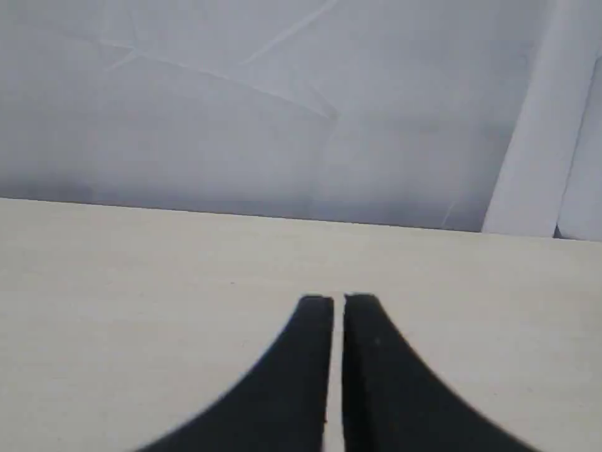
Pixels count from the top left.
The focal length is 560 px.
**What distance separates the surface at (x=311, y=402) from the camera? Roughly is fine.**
roughly 3 inches

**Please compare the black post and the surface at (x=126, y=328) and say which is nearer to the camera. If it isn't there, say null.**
null

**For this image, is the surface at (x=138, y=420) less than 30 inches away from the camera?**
yep

